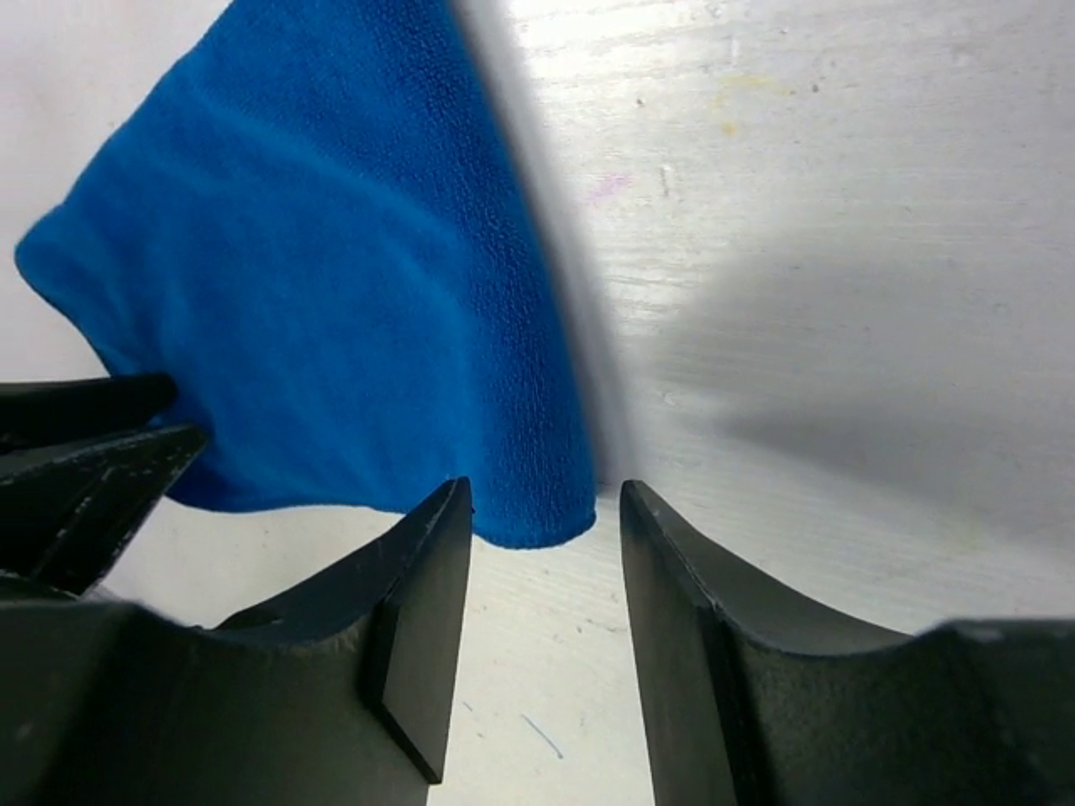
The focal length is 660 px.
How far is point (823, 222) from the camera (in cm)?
12.7
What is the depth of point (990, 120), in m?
0.106
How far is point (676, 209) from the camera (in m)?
0.143
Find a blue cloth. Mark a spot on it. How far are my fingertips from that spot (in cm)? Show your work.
Where the fingertips would meet: pixel (544, 493), depth: about 14.9 cm
Blue cloth: pixel (299, 235), depth: about 20.9 cm
Ahead = object depth - fingertip depth = 20.9 - 14.9 = 6.0 cm
Right of the fingertips: about -7.8 cm
Down from the fingertips: about -7.4 cm
Distance = sqrt(ahead^2 + right^2 + down^2) = sqrt(6.0^2 + (-7.8)^2 + (-7.4)^2) = 12.3 cm
